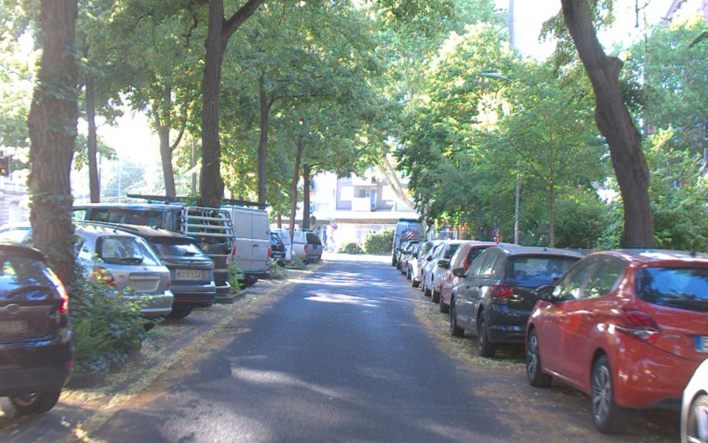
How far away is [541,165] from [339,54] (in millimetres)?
11162

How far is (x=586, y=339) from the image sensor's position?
875cm

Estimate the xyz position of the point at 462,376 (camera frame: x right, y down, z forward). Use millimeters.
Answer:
(1216, 1652, 10868)

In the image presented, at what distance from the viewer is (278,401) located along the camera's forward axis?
29.2ft

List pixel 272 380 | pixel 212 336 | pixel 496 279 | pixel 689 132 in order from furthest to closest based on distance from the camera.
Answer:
pixel 689 132
pixel 212 336
pixel 496 279
pixel 272 380

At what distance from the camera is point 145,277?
539 inches

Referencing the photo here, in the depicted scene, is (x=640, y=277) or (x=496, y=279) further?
(x=496, y=279)

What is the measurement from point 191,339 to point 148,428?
21.0 feet

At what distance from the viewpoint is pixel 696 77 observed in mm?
65897

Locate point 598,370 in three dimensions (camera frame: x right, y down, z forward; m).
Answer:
(2.11, 1.22, 8.42)

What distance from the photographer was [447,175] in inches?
1842

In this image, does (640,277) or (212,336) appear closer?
(640,277)

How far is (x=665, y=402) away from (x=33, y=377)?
4851mm

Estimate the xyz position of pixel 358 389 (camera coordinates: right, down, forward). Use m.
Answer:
(0.04, 1.58, 9.58)

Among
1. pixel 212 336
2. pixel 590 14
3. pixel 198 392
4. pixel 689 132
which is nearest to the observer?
pixel 198 392

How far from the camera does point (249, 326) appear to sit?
53.8ft

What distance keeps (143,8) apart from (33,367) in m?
17.0

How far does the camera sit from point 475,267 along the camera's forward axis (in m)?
14.8

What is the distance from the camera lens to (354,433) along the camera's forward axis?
294 inches

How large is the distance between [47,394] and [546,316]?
5120mm

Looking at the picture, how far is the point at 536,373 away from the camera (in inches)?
416

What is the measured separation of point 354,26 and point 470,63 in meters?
19.9
